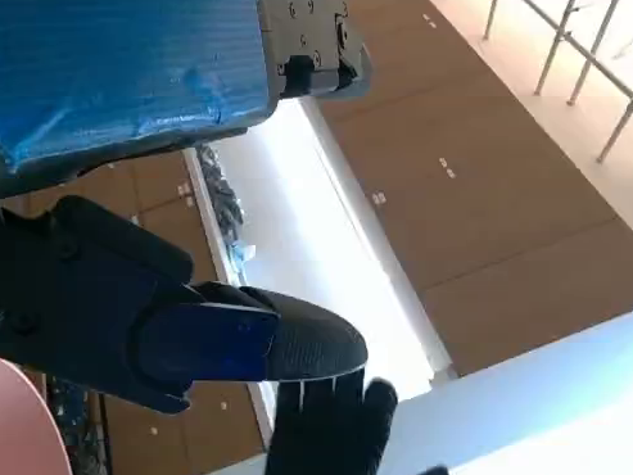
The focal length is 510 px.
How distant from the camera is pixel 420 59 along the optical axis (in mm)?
2399

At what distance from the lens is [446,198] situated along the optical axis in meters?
1.971

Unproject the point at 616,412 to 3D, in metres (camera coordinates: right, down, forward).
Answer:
(0.545, 0.318, 0.958)

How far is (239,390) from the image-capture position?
5.571 feet

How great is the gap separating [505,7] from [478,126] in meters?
1.215

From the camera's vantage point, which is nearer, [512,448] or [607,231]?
[512,448]

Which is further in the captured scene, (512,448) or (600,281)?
(600,281)

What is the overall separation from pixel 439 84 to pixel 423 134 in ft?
0.998

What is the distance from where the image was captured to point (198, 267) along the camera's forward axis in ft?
6.954

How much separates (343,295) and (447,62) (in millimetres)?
1192

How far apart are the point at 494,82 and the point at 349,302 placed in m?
1.151

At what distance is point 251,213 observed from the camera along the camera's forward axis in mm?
2486

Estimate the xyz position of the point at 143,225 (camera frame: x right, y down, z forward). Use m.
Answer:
(-0.792, -0.056, 2.250)

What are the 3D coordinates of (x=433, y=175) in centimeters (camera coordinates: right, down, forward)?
(46.4, -25.0, 204.2)

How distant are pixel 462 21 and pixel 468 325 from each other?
1999 millimetres

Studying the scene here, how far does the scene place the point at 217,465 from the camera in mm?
1574

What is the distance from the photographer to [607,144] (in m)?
2.325

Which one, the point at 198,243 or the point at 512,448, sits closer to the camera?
the point at 512,448

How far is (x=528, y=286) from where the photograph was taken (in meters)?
1.719

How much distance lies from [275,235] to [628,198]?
5.034 ft

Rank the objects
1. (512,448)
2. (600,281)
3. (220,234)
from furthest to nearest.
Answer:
(220,234) > (600,281) > (512,448)

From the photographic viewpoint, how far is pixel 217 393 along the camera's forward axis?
1702 millimetres

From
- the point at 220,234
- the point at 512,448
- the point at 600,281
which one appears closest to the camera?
the point at 512,448
